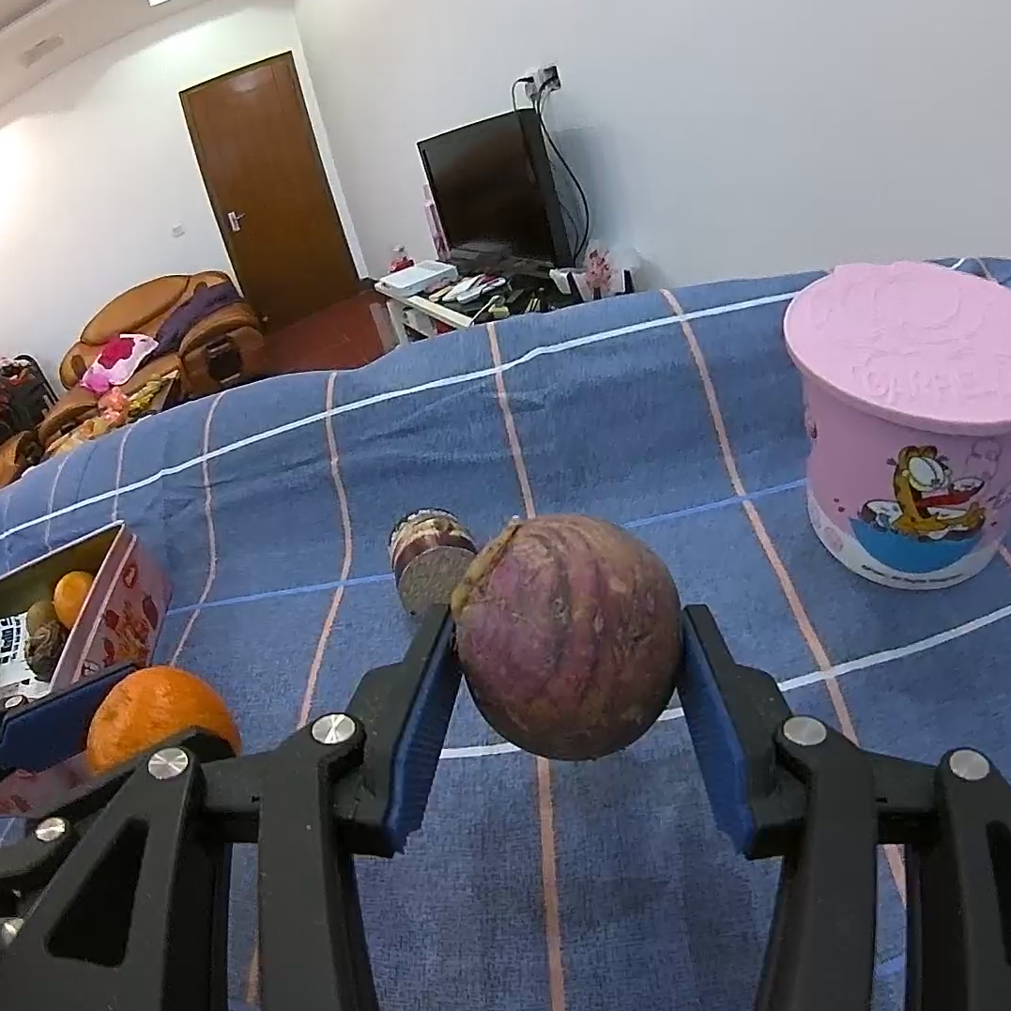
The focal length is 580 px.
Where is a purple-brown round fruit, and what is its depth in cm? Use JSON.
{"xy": [569, 612], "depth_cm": 9.4}
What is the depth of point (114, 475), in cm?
29.7
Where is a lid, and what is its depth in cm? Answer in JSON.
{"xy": [924, 345], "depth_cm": 14.8}
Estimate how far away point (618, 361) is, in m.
0.256
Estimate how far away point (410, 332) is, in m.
2.260
